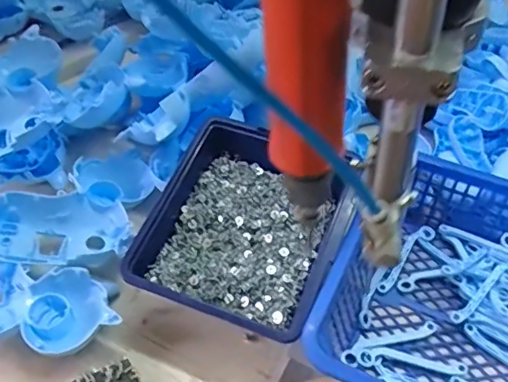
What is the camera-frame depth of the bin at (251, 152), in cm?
42.7
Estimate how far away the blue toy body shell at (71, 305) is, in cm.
40.2
